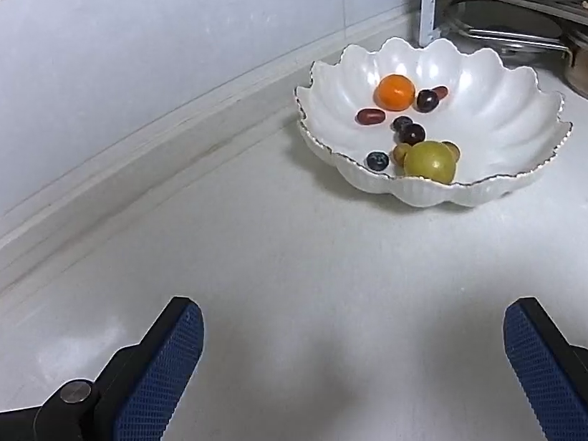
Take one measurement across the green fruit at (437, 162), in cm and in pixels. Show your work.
Physical size ≈ 4.6 cm
Edge pixels: (406, 155), (455, 166)
Size in pixels = √((455 − 406)² + (166 − 155)²) = 50 px
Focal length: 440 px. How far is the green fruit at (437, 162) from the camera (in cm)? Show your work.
Distance from the camera = focal length × physical size ÷ size in pixels = 440 × 4.6 ÷ 50 = 40.5 cm
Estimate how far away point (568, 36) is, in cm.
53.6
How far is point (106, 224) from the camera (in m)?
0.397
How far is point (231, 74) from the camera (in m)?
0.480
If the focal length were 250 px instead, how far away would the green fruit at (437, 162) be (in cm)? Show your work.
Distance from the camera = focal length × physical size ÷ size in pixels = 250 × 4.6 ÷ 50 = 23.0 cm
